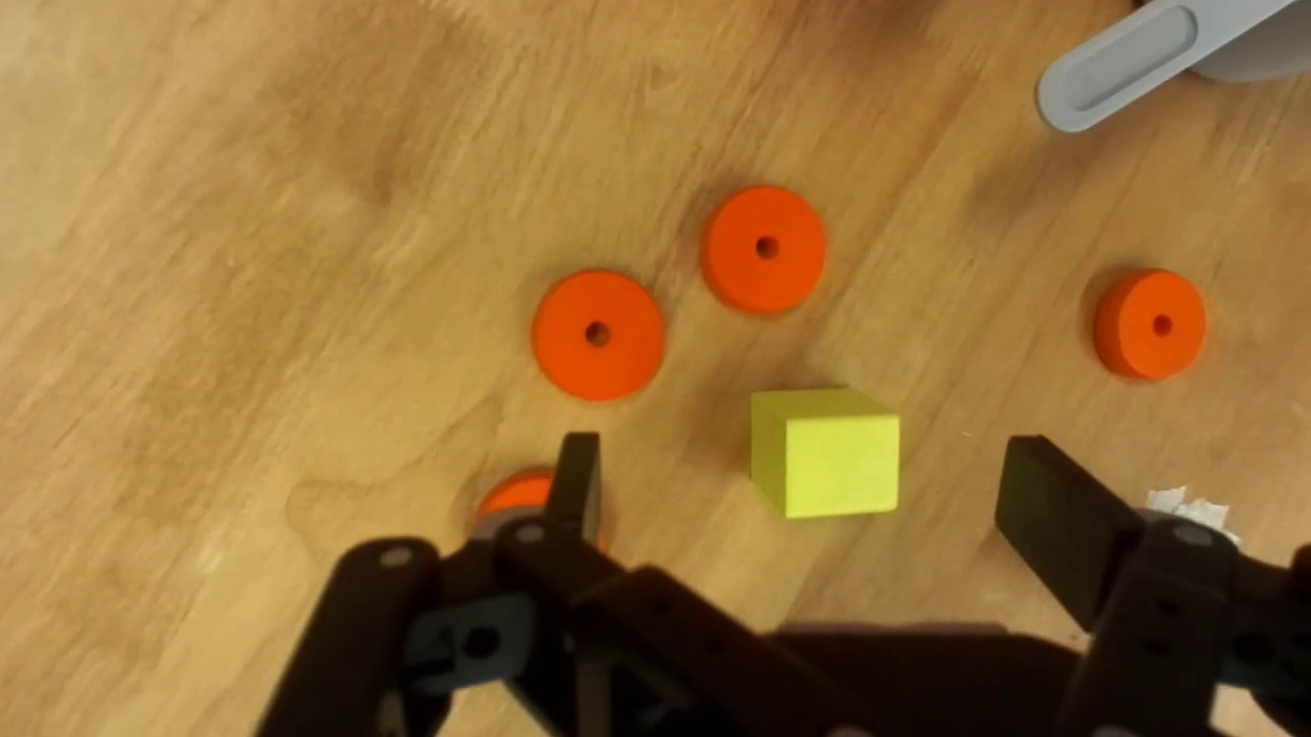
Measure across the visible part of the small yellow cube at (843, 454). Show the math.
Real span ≈ 4.2 cm
Opposite edges: (750, 454), (898, 454)
Span in pixels = 898 - 750 = 148 px
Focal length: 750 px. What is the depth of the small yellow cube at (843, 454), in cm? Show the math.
Depth = focal length * real span / span in pixels = 750 * 4.2 / 148 = 21.3 cm
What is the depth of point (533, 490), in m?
0.208
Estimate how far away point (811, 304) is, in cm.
23.3
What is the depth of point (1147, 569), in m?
0.099
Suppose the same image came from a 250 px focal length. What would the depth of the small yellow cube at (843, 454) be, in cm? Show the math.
Depth = focal length * real span / span in pixels = 250 * 4.2 / 148 = 7.1 cm
